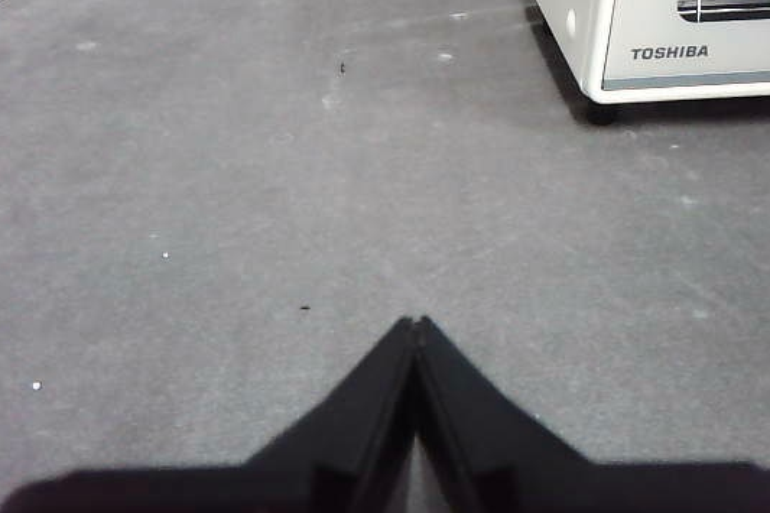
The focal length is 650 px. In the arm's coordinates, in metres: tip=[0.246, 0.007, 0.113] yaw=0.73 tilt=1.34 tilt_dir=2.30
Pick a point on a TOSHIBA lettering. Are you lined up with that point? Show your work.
TOSHIBA lettering: at (669, 54)
Where the gripper would land if lowered straight down: below the picture
Offset right in the picture ≈ 0.137 m
Offset up in the picture ≈ 0.254 m
Picture right, in the arm's axes = (cos(yaw), sin(yaw)) = (cos(0.73), sin(0.73)) = (0.745, 0.667)
Picture up, in the arm's axes = (-sin(yaw), cos(yaw)) = (-0.667, 0.745)
Move = offset right × picture right + offset up × picture up = 0.137 × (0.745, 0.667) + 0.254 × (-0.667, 0.745) = (-0.067, 0.281) m
New position = tip + move = (0.246, 0.007) + (-0.067, 0.281) = (0.179, 0.288) m
Length of the move = √((-0.067)² + 0.281²) = 0.289 m
Lined up (within 0.02 m)? 0.289 ≥ 0.02, so no
